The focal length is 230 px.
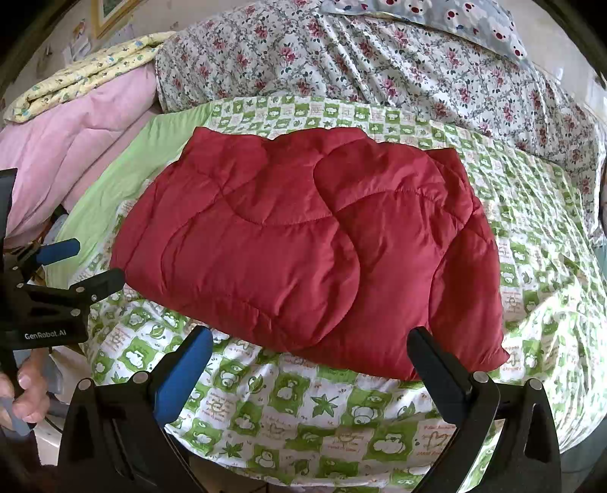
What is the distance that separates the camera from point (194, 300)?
20.1 centimetres

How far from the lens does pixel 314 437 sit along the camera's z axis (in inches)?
6.86

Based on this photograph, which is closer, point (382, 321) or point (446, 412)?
point (446, 412)

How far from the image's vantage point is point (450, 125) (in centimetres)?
44.7

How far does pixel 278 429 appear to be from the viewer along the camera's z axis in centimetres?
19.1

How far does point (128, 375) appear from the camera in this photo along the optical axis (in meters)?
0.19

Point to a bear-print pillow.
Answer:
(455, 19)

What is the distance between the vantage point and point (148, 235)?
237 millimetres

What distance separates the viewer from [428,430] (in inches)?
5.50

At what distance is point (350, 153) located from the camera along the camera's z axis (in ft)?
0.84

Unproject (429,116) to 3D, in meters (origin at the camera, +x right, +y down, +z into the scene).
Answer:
(0.327, -0.384, 0.478)

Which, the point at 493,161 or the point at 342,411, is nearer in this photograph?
the point at 342,411

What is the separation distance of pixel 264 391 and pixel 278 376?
0.03m

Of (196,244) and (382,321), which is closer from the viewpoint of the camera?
(382,321)

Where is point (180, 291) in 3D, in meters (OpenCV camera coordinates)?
(-0.125, 0.032, 0.204)

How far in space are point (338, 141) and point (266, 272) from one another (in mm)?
200

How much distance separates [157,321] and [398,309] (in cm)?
29.4

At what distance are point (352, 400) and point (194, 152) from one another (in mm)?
388
